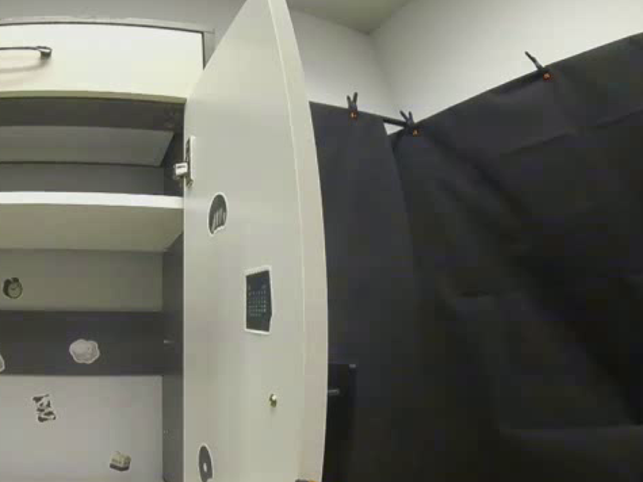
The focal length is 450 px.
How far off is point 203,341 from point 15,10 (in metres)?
1.570

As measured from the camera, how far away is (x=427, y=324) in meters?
1.091

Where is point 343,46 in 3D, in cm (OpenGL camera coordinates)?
(16.6, 96.9, -175.6)

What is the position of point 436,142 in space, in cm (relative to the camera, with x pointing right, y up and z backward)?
(33.8, 31.6, -117.8)

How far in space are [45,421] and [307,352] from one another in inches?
22.54

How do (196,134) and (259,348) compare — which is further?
(196,134)

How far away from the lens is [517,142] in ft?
3.255

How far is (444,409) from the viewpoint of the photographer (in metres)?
0.997

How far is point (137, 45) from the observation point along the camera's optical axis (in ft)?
1.508

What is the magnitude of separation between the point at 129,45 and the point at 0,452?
27.86 inches

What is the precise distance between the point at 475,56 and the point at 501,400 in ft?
4.153

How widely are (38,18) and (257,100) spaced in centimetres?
38.8

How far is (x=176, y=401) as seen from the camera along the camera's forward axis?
507 millimetres

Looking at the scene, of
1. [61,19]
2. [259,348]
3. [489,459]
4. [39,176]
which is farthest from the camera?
[489,459]

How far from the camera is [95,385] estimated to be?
0.576 m

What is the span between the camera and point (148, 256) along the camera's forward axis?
0.682m

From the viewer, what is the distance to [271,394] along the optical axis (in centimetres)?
23.0

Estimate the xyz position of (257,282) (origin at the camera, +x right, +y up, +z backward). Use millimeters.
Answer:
(-39, -29, -265)

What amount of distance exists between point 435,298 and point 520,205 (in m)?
0.349

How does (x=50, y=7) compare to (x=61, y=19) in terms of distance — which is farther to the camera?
(x=50, y=7)

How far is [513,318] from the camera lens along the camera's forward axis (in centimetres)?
94.5

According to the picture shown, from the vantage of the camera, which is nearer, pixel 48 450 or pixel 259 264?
pixel 259 264

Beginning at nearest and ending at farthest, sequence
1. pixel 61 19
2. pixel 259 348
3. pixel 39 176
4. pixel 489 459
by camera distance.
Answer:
pixel 259 348, pixel 61 19, pixel 39 176, pixel 489 459
